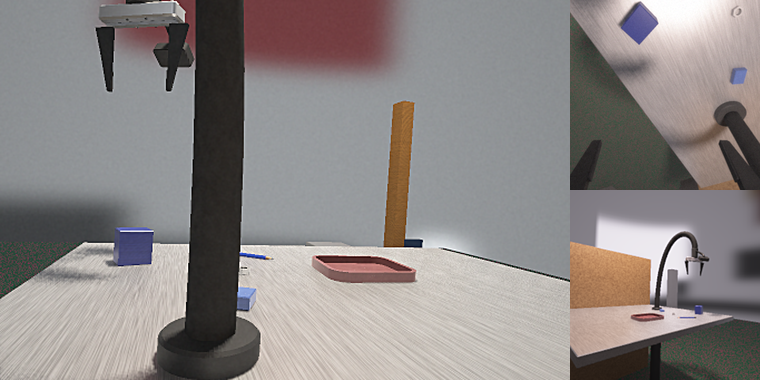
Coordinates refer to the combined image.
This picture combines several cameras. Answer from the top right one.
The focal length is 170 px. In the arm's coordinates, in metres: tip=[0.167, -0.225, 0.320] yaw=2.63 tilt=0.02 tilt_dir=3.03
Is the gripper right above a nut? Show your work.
Nut: at (739, 13)
Going straight down, the gripper lands at: (650, 40)
Offset right in the picture ≈ 0.188 m
Offset up in the picture ≈ 0.057 m
Picture right, in the arm's axes = (cos(yaw), sin(yaw)) = (cos(2.63), sin(2.63)) = (-0.872, 0.490)
Picture up, in the arm's axes = (-sin(yaw), cos(yaw)) = (-0.490, -0.872)
Move = offset right × picture right + offset up × picture up = 0.188 × (-0.872, 0.490) + 0.057 × (-0.490, -0.872) = (-0.192, 0.042) m
Target = tip + move = (0.167, -0.225) + (-0.192, 0.042) = (-0.025, -0.183) m
Distance to move = √((-0.192)² + 0.042²) = 0.197 m
Lined up (within 0.02 m)? 0.197 ≥ 0.02, so no
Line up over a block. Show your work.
Block: at (639, 23)
Going straight down, the gripper lands at: (650, 40)
Offset right in the picture ≈ -0.022 m
Offset up in the picture ≈ 0.050 m
Picture right, in the arm's axes = (cos(yaw), sin(yaw)) = (cos(2.63), sin(2.63)) = (-0.872, 0.490)
Picture up, in the arm's axes = (-sin(yaw), cos(yaw)) = (-0.490, -0.872)
Move = offset right × picture right + offset up × picture up = -0.022 × (-0.872, 0.490) + 0.050 × (-0.490, -0.872) = (-0.005, -0.054) m
Target = tip + move = (0.167, -0.225) + (-0.005, -0.054) = (0.162, -0.279) m
Distance to move = √((-0.005)² + (-0.054)²) = 0.054 m
Lined up before the move (within 0.02 m)? 0.054 ≥ 0.02, so no
